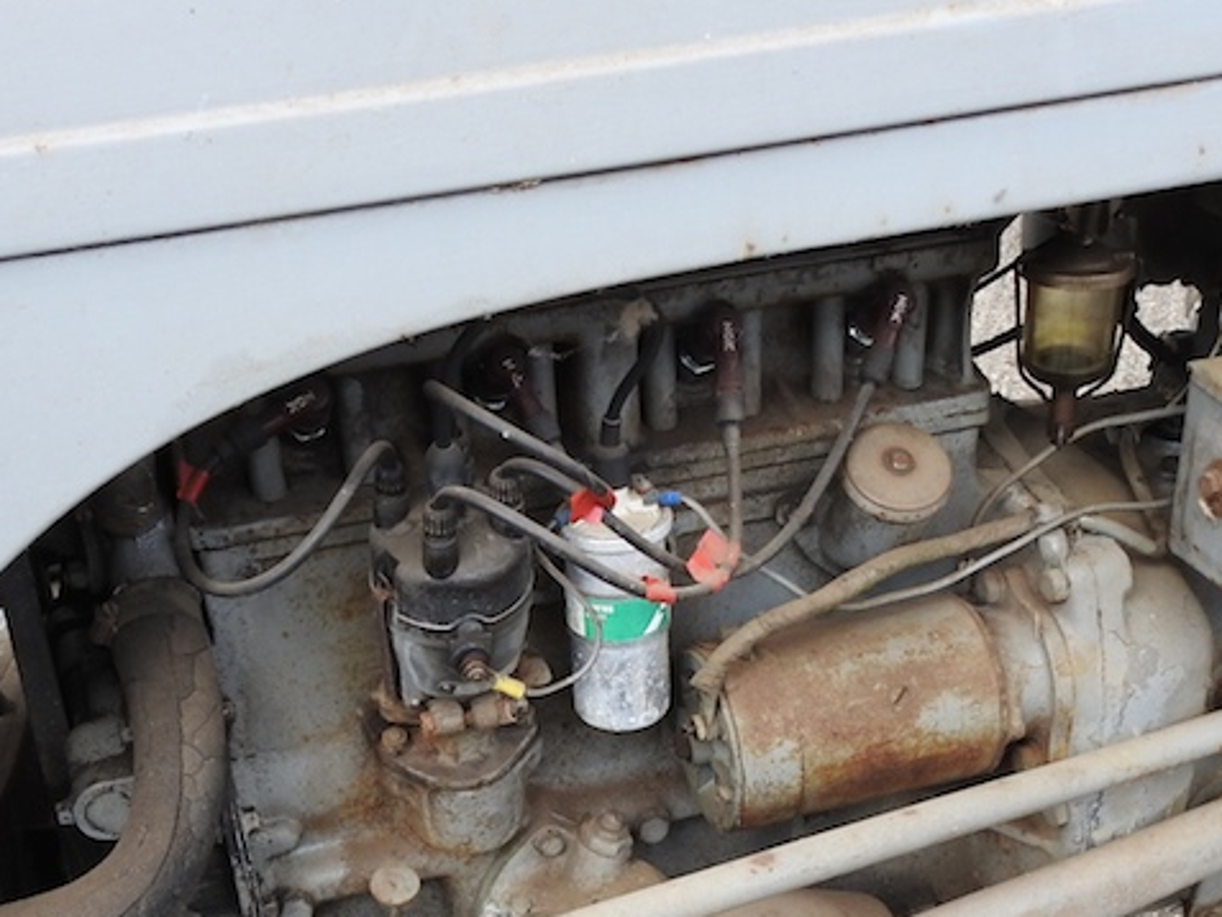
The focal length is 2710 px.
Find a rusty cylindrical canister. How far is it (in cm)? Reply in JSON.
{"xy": [854, 715], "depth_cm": 149.0}
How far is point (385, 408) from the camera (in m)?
1.383
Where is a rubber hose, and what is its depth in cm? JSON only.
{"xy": [131, 861], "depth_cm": 136.0}
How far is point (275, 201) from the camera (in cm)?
114.9
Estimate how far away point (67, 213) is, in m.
1.125
